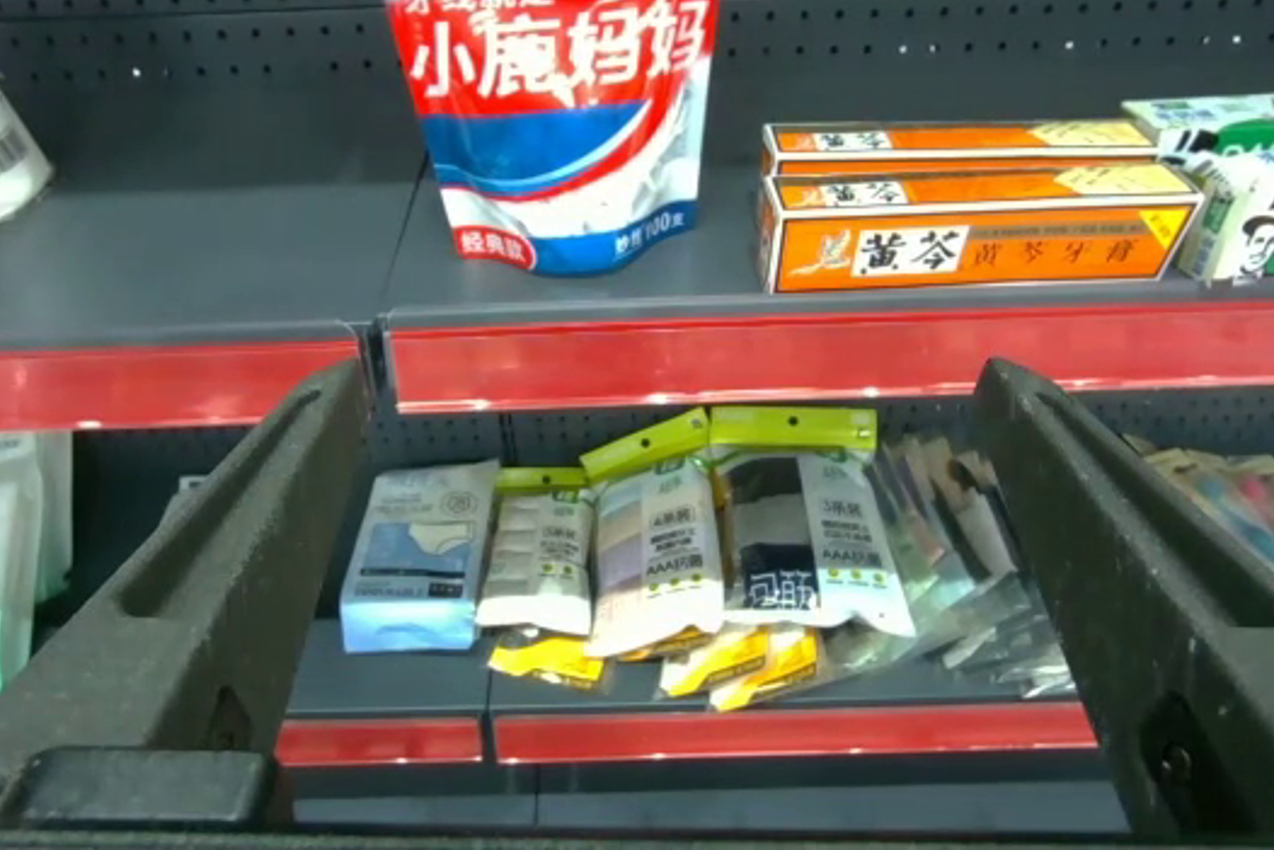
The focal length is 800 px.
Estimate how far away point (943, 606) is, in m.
0.733
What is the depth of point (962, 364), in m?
0.374
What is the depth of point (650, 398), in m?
0.371
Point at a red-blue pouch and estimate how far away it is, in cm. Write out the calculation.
Pixel: (553, 112)
Endpoints: (422, 127), (703, 127)
Size in pixels = 703 − 422 = 281 px
Real size ≈ 13.1 cm
Distance = focal length × real size ÷ size in pixels = 800 × 13.1 ÷ 281 = 37.3 cm
